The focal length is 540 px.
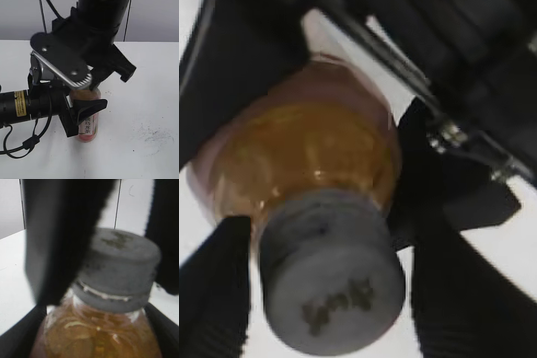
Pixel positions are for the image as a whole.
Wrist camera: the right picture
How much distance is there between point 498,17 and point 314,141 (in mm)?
50

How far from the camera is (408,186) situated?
17.1 cm

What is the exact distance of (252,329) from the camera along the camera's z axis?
38.7 cm

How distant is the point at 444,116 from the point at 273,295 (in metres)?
0.056

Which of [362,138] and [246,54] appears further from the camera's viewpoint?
[362,138]

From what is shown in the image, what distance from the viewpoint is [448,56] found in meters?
0.109

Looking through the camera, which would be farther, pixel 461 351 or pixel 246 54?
pixel 246 54

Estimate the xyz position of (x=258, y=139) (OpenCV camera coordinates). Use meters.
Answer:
(-0.024, -0.010, 0.130)

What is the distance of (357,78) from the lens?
150 millimetres

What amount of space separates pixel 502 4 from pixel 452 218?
7.2cm

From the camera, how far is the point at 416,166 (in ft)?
0.567

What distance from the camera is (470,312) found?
0.083 meters

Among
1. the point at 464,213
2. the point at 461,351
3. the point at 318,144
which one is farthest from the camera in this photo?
the point at 464,213

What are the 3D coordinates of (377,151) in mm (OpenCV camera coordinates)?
(5, -7, 140)

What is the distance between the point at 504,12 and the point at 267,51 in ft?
0.159

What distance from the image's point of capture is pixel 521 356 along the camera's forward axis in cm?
7.1

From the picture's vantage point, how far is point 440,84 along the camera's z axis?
11.7cm
